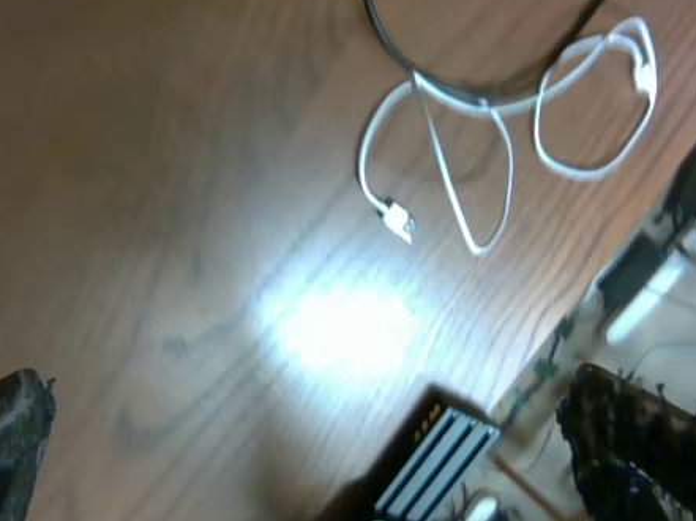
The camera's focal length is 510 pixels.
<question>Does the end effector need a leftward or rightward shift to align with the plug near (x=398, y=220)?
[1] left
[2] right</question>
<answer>[2]</answer>
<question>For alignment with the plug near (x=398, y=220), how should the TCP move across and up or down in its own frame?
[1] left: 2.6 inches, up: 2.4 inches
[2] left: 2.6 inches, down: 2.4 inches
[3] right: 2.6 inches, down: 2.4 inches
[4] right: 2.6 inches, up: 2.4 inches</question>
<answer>[3]</answer>
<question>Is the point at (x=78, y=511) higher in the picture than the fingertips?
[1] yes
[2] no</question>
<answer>[2]</answer>
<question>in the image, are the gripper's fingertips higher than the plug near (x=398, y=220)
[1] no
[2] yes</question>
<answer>[1]</answer>
